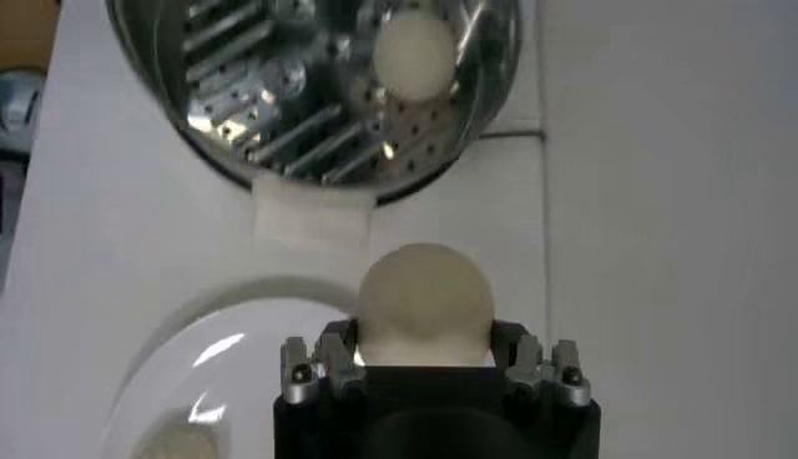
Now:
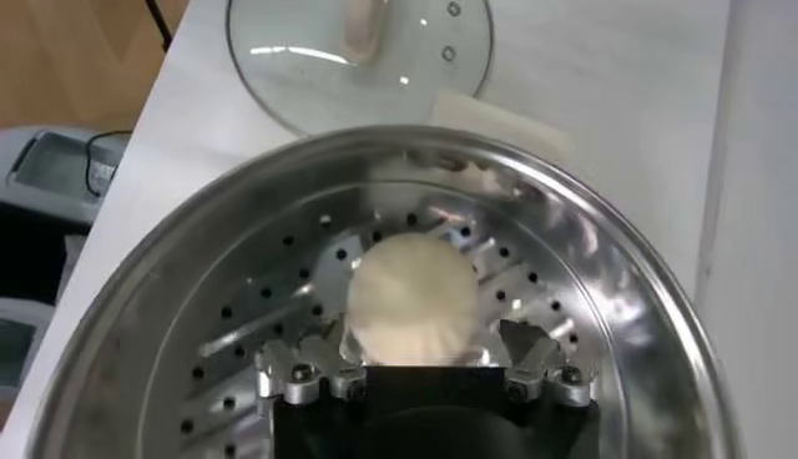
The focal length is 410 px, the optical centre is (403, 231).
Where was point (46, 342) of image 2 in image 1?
[41, 125]
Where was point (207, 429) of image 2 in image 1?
[202, 61]
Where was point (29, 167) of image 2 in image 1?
out of view
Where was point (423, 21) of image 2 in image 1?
out of view
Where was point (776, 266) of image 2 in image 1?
[587, 18]
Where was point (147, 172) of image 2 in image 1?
out of view
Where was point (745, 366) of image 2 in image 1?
[577, 85]
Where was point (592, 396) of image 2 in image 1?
on the gripper
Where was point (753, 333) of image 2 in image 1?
[579, 64]
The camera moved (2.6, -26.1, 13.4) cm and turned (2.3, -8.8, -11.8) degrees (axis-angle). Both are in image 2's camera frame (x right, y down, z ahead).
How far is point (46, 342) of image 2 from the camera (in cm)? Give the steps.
Same point in image 1: (41, 125)
Lens distortion: small
With the camera's turn undone = (41, 125) rotated by (-2.3, 8.8, 11.8) degrees = (166, 95)
Parallax in y = 95 - 342 = -247 px
Pixels from centre = 95 - 231 = -136 px
Depth = (focal length * move down - pixels from centre * move ahead) / parallax = (410 * (-26.1) - (-136) * 13.4) / (-247) = (-10701 - (-1822.4)) / (-247) = -8878.6 / (-247) = 35.9 cm
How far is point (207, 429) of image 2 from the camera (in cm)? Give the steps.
Same point in image 1: (202, 61)
Lens distortion: small
With the camera's turn undone = (202, 61) rotated by (-2.3, 8.8, 11.8) degrees = (311, 60)
Parallax in y = 60 - 429 = -369 px
Pixels from centre = 60 - 231 = -171 px
Depth = (focal length * move down - pixels from centre * move ahead) / parallax = (410 * (-26.1) - (-171) * 13.4) / (-369) = (-10701 - (-2291.4)) / (-369) = -8409.6 / (-369) = 22.8 cm
